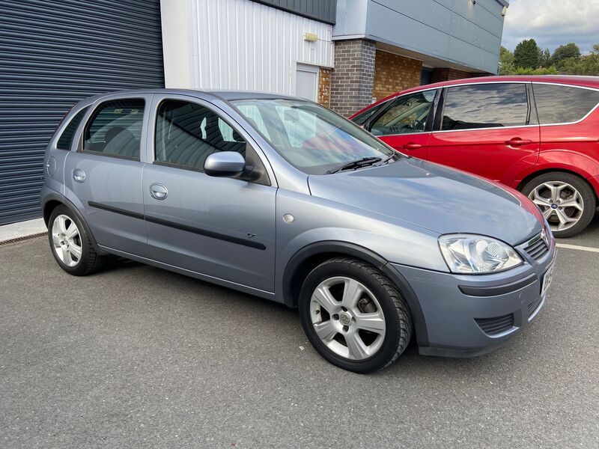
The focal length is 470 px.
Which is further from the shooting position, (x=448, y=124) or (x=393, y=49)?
(x=393, y=49)

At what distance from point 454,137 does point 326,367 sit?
372cm

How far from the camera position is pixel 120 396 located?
101 inches

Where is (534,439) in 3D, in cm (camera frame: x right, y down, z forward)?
(111, 102, 224)

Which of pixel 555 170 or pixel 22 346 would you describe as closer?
pixel 22 346

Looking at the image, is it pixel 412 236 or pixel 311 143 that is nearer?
pixel 412 236

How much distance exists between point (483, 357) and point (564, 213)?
10.3 feet

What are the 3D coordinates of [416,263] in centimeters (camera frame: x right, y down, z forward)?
(60, 20, 243)

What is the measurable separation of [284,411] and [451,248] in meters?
1.20

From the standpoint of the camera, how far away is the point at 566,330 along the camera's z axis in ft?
10.7

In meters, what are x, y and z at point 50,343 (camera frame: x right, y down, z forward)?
(-1.63, 0.78, 3.11)

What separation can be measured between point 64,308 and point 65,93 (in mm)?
4014

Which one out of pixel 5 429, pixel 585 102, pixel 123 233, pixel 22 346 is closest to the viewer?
pixel 5 429

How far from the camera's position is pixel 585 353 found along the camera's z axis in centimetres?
297

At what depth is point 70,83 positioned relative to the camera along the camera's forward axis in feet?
21.4

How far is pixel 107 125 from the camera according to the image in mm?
3949

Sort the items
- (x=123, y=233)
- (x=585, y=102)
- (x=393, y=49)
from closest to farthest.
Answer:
(x=123, y=233) < (x=585, y=102) < (x=393, y=49)

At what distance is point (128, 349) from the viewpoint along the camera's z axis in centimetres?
303

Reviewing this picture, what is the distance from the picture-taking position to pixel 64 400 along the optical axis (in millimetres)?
2516

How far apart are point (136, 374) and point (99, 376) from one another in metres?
0.21

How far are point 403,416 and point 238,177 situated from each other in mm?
1679

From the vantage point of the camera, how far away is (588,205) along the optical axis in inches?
202

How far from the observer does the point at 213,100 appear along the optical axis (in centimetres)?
337
